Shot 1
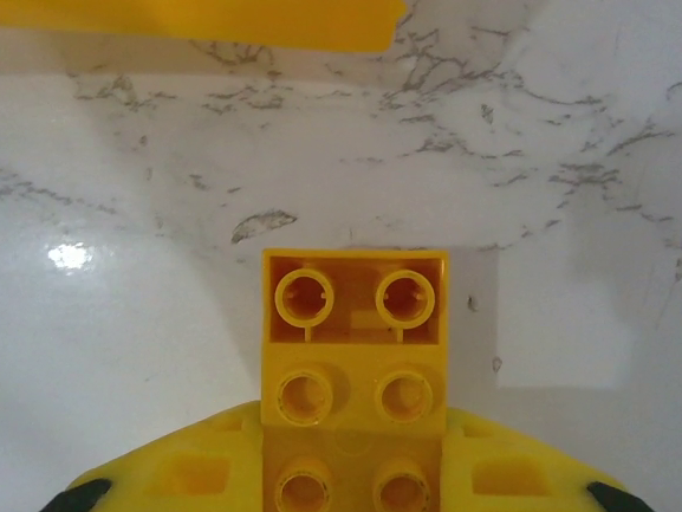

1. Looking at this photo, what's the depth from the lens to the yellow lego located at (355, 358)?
About 7.7 centimetres
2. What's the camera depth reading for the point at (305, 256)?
About 8.2 centimetres
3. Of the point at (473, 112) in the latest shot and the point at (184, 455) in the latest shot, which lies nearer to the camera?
The point at (184, 455) in the latest shot
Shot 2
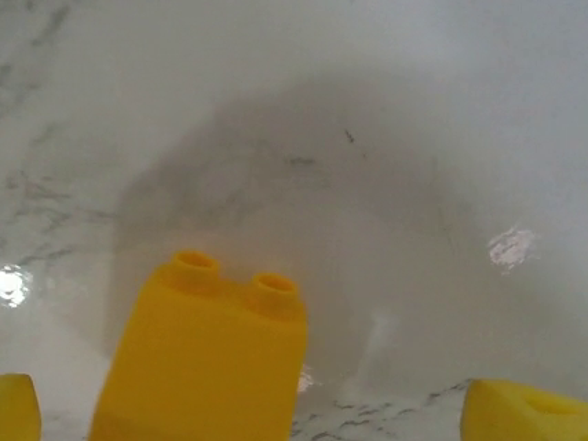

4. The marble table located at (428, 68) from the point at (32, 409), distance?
About 9.4 centimetres
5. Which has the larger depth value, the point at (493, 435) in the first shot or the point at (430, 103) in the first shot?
The point at (430, 103) in the first shot
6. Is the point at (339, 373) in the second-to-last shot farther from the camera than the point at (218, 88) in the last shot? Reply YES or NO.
NO
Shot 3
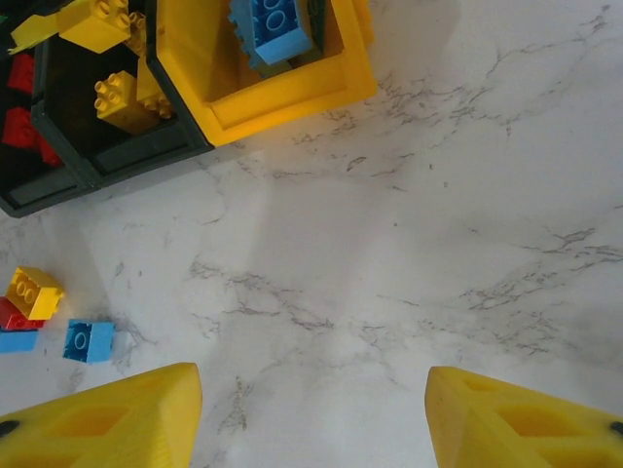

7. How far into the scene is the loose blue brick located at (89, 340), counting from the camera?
About 30.5 centimetres
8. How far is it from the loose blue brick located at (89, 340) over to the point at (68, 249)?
About 11.0 centimetres
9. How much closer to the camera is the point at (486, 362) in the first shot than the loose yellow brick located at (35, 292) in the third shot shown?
24.5 centimetres
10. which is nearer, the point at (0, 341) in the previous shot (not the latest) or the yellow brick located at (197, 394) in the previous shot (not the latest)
The yellow brick located at (197, 394) in the previous shot (not the latest)
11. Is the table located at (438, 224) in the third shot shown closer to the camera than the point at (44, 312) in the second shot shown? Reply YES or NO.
NO
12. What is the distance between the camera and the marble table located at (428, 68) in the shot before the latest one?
About 10.4 centimetres
